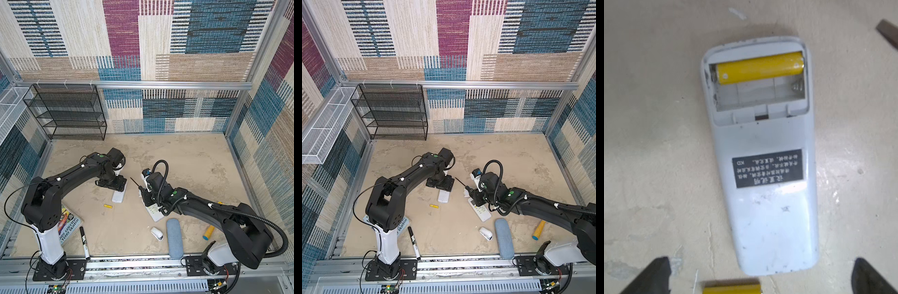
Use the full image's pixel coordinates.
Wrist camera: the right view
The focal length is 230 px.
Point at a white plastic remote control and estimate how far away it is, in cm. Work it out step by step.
Position in the image: (763, 190)
Edge pixels: (752, 39), (789, 272)
Apparent span = sqrt((789 - 752)^2 + (272 - 39)^2) = 236 px
True span: about 13.2 cm
Distance from the camera = focal length * true span / apparent span = 230 * 13.2 / 236 = 12.9 cm
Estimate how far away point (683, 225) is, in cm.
15.5
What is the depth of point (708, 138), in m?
0.138
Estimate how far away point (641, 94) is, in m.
0.128
